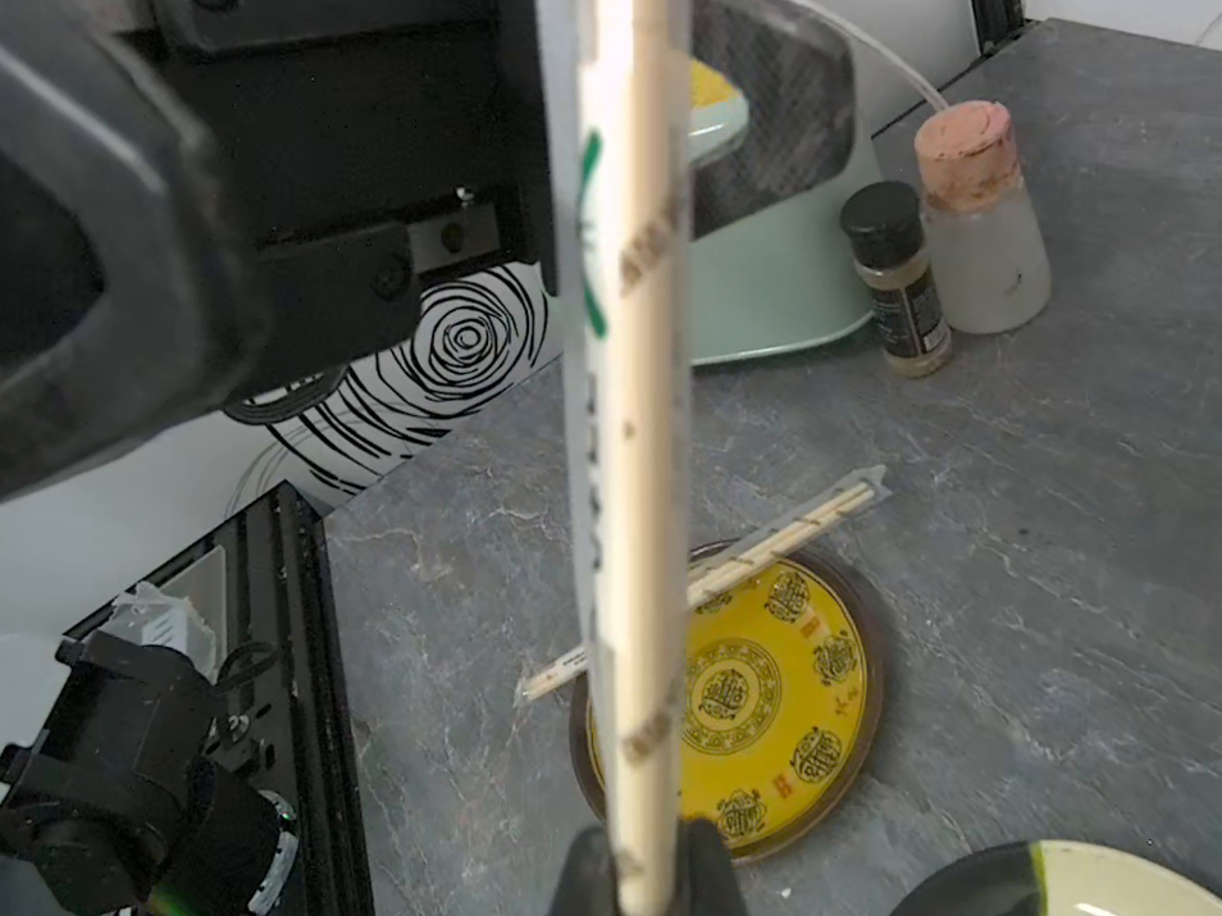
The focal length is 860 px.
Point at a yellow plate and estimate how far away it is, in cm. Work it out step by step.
Position in the image: (782, 659)
Edges: (774, 849), (790, 556)
Apparent size = √((790 - 774)² + (849 - 556)²) = 293 px
Physical size ≈ 12.8 cm
Depth = focal length × physical size / apparent size = 860 × 12.8 / 293 = 37.6 cm
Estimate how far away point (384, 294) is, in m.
0.14
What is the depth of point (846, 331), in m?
0.51
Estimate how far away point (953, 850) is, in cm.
32.6
